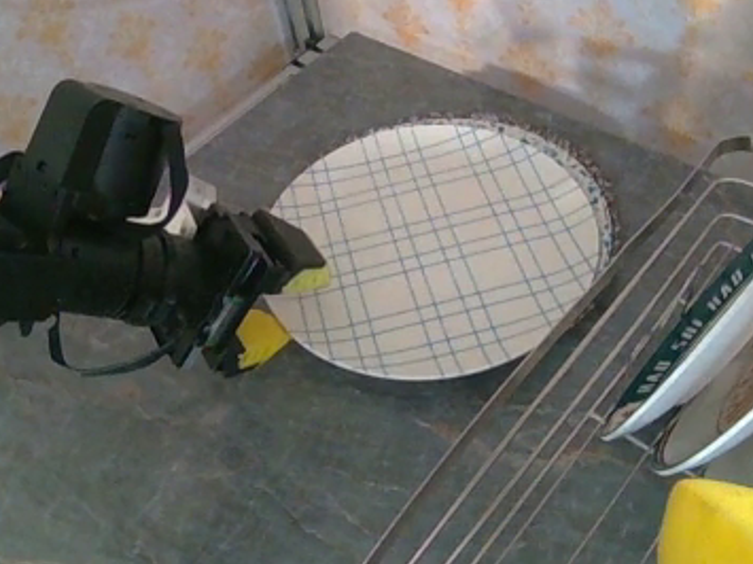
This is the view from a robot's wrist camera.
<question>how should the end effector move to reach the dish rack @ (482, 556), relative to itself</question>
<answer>96 millimetres right / 327 millimetres down / 282 millimetres forward</answer>
